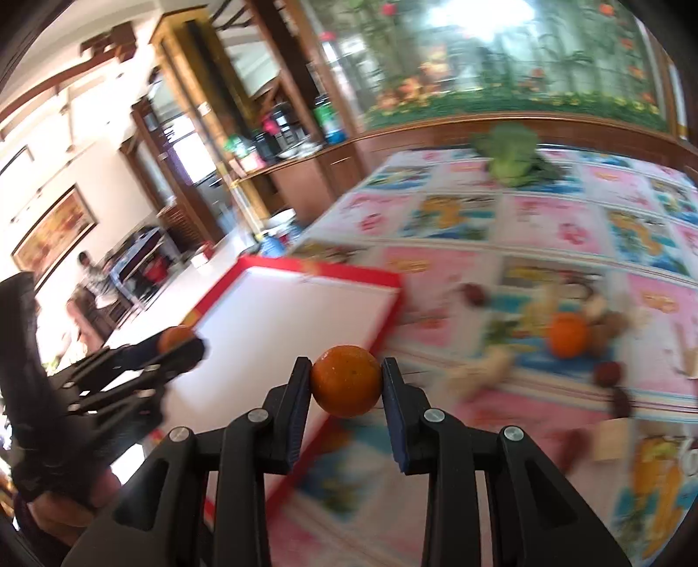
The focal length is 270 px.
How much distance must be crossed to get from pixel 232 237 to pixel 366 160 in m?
2.476

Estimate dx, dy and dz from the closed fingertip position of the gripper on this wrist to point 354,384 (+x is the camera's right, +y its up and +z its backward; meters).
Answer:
(0.002, 0.001, 0.026)

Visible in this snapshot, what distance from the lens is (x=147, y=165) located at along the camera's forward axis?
10.163 feet

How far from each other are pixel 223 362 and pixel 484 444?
27.3 cm

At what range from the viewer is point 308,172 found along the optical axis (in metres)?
1.422

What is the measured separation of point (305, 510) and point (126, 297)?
12.593 feet

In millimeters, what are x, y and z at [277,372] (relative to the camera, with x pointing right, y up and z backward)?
(-63, -72, -236)

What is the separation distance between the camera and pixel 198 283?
8.481 feet

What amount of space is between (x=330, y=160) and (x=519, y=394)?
1.479 m

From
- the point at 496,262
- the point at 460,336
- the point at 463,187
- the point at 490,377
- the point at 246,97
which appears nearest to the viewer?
the point at 490,377

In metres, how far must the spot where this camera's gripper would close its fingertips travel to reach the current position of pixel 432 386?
0.086

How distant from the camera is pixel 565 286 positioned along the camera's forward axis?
18.4 centimetres

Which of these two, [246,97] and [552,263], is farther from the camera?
[246,97]

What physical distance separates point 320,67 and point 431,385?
1.558m

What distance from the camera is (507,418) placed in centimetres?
13.9

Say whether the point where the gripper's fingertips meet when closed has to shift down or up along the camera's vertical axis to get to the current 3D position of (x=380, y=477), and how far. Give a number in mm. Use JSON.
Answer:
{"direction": "down", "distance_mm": 82}

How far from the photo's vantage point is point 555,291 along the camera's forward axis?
187mm

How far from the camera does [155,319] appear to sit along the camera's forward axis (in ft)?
7.995

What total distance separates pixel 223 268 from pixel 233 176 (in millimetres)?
1057

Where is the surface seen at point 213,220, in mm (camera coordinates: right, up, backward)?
(-1822, 1032, -3301)

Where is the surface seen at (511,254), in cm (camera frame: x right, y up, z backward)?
(17.3, 4.1, -24.0)

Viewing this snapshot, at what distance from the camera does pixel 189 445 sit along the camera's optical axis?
60mm

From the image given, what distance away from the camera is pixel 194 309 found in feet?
1.079

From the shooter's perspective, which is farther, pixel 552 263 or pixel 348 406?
pixel 552 263

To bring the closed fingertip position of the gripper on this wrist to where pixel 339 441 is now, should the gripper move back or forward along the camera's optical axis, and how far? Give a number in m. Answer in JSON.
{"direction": "forward", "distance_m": 0.046}

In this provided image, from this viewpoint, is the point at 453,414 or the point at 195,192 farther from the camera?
the point at 195,192

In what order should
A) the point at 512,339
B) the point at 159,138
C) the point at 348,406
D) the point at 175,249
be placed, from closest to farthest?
the point at 348,406 → the point at 512,339 → the point at 159,138 → the point at 175,249
